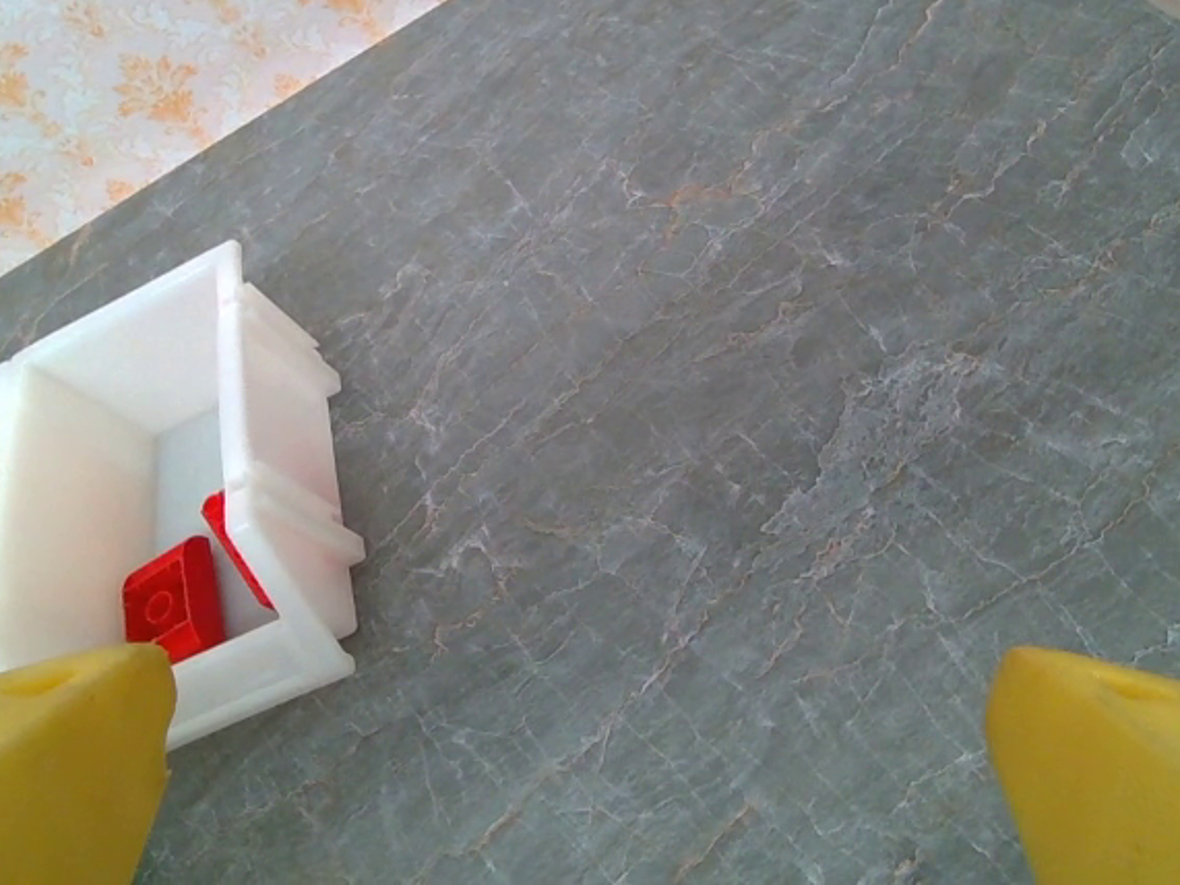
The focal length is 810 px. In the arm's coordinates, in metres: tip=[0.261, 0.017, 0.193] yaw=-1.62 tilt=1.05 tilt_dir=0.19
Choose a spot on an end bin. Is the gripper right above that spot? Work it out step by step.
End bin: pixel (294, 513)
Where the gripper would land: (818, 800)
Offset right in the picture ≈ -0.164 m
Offset up in the picture ≈ 0.093 m
Picture right, in the arm's axes = (cos(yaw), sin(yaw)) = (cos(-1.62), sin(-1.62)) = (-0.049, -0.999)
Picture up, in the arm's axes = (-sin(yaw), cos(yaw)) = (0.999, -0.049)
Move = offset right × picture right + offset up × picture up = -0.164 × (-0.049, -0.999) + 0.093 × (0.999, -0.049) = (0.101, 0.159) m
Goal = tip + move = (0.261, 0.017) + (0.101, 0.159) = (0.362, 0.176) m
Length of the move = √(0.101² + 0.159²) = 0.188 m
Lined up (within 0.02 m)? 0.188 ≥ 0.02, so no
